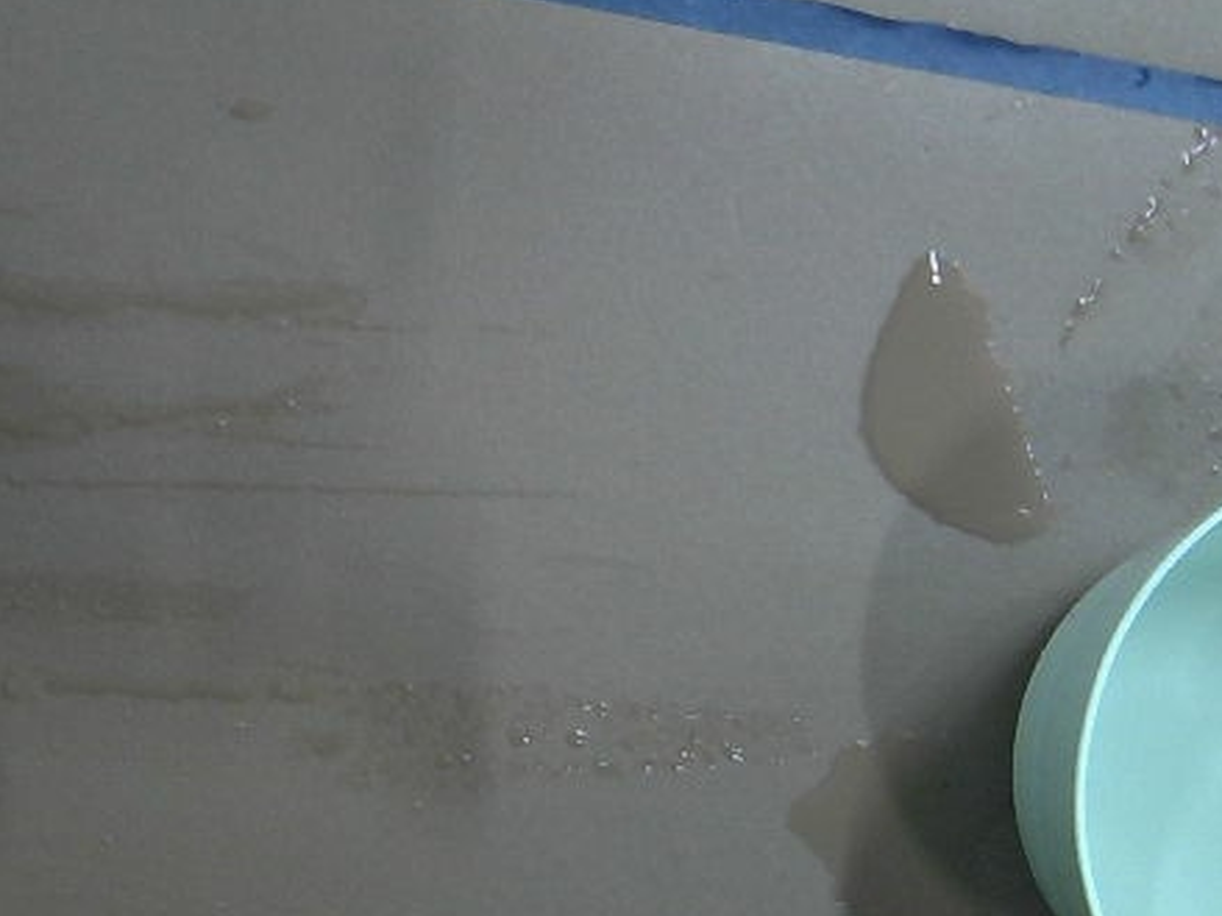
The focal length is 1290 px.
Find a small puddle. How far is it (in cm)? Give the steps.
Position in the image: (947, 441)
Opposite edges: (899, 294), (976, 532)
Span in pixels = sqrt((976 - 899)^2 + (532 - 294)^2) = 250 px
Actual span ≈ 5.1 cm
Depth = focal length * actual span / span in pixels = 1290 * 5.1 / 250 = 26.3 cm
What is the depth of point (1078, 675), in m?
0.23
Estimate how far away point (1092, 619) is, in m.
0.24
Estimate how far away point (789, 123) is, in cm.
26.2
